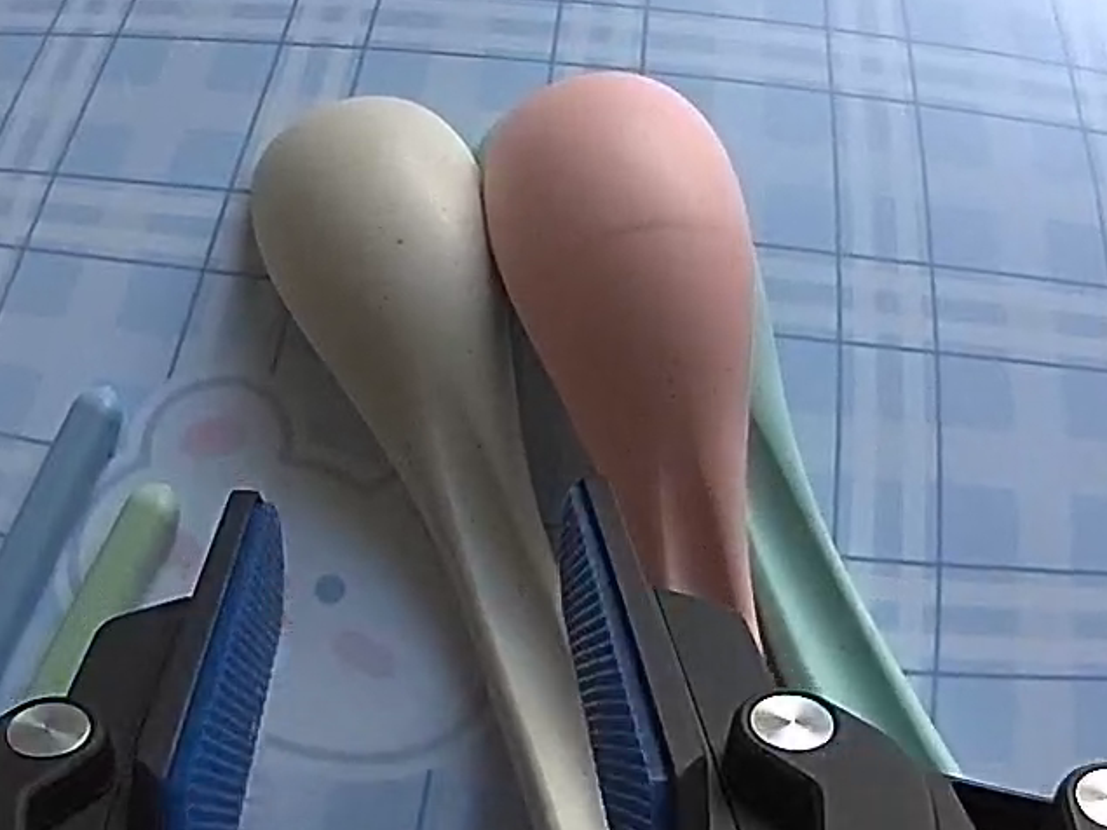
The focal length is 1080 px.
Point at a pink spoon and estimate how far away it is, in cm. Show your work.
Location: (611, 201)
Endpoints: (557, 387), (753, 331)
Span in pixels = sqrt((753 - 557)**2 + (387 - 331)**2) = 204 px
Physical span ~ 2.7 cm
Depth = focal length * physical span / span in pixels = 1080 * 2.7 / 204 = 14.3 cm
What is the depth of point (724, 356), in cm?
13.4
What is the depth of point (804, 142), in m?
0.18
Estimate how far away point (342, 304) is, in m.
0.15
